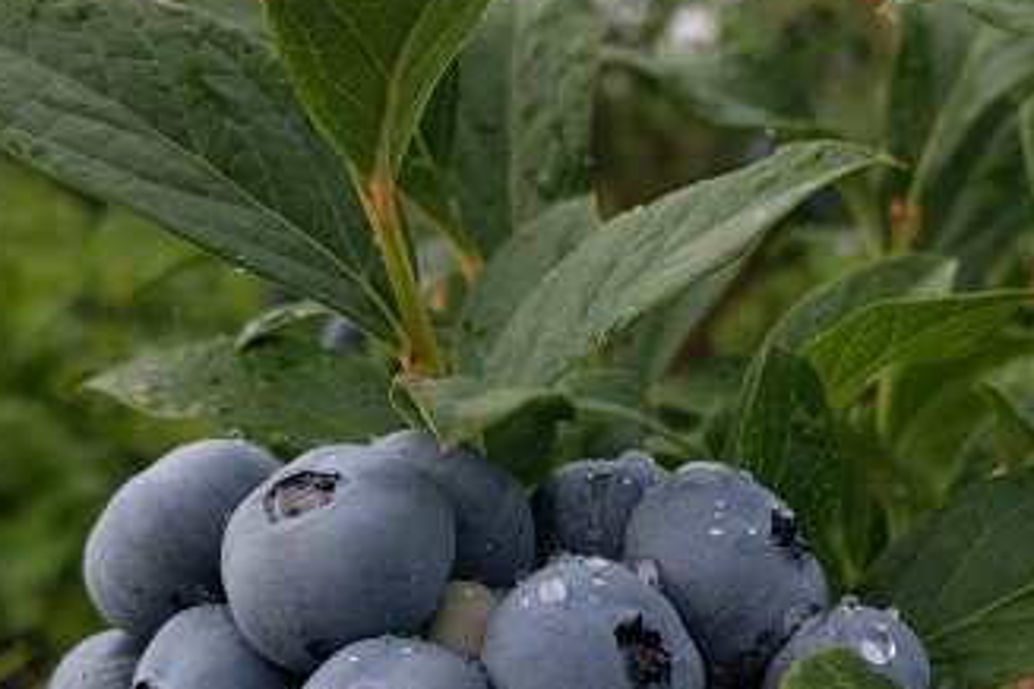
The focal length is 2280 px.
estimated depth of the leaf stem at pixel [400, 276] (centimeters) = 16.0
point [292, 203] depth estimate (centimeters) = 16.3
3D distance between the leaf stem at pixel [400, 276] and point [292, 203] (centimeters) = 1.0
sensor-to-point [950, 614] distance (centimeters) = 17.0
point [308, 178] camera range (centimeters) = 16.3
3D distance between point [950, 614] and point [58, 45] (centimeters) = 7.6
point [58, 45] distance to camera (centimeters) = 15.6
